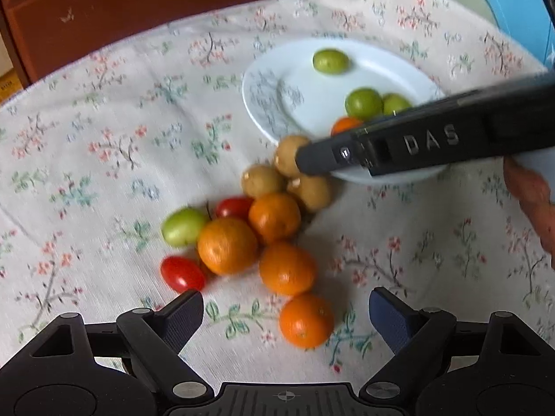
Checking the plate at 287,97 against the green fruit at 181,229, the one with less depth is the green fruit.
From the image, the width of the small orange citrus at 228,249 is estimated at 3.4 cm.
Between the floral cloth at 59,193 and the small orange citrus at 228,249, the object deeper in the scene is the floral cloth.
